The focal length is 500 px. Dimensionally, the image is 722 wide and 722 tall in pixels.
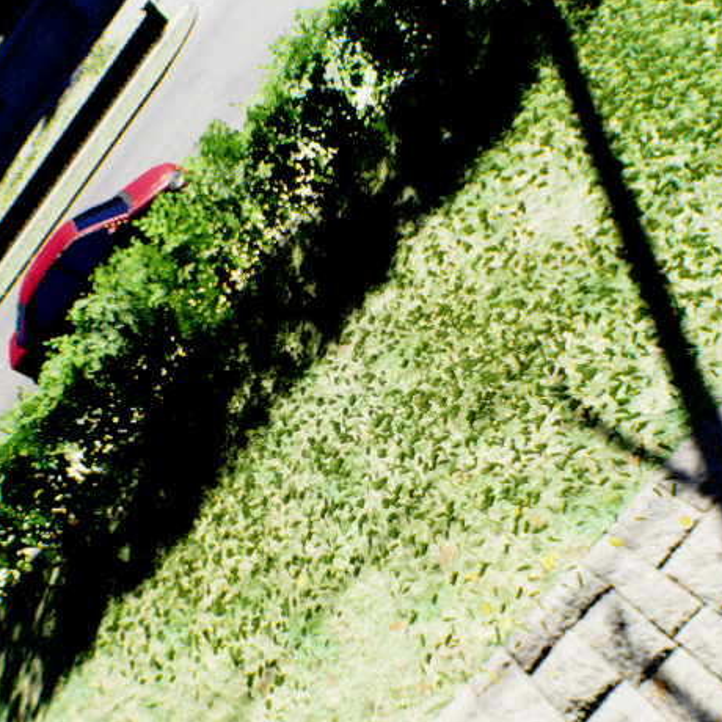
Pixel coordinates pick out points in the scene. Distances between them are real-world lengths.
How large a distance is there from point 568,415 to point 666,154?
2.53 metres

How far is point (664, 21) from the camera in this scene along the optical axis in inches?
215

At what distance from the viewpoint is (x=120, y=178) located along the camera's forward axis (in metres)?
14.4

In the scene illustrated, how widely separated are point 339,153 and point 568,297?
12.0 feet

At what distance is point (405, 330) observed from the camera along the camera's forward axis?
18.0 ft

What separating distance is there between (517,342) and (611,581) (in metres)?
2.13

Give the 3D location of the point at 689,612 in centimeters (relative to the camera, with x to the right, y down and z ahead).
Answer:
(203, 157, 306)

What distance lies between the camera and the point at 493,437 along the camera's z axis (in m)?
4.30

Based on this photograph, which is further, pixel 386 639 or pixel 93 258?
pixel 93 258

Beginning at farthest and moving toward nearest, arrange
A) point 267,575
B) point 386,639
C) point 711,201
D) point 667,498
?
point 267,575 > point 711,201 > point 386,639 > point 667,498

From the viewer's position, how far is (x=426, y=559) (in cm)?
414

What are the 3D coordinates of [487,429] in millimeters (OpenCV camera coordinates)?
(1069, 598, 4280)

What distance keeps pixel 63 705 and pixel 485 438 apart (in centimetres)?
622

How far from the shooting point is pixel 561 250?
490 centimetres

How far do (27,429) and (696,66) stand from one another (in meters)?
7.99

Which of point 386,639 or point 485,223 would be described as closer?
point 386,639

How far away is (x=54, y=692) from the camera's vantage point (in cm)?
599

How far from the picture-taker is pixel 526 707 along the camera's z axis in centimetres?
325

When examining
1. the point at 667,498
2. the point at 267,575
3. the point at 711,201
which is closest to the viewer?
the point at 667,498

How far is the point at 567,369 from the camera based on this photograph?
4284 mm

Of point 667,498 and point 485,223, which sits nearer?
point 667,498

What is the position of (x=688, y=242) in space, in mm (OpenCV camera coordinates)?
(2576, -908, 4195)

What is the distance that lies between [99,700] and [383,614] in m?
4.03
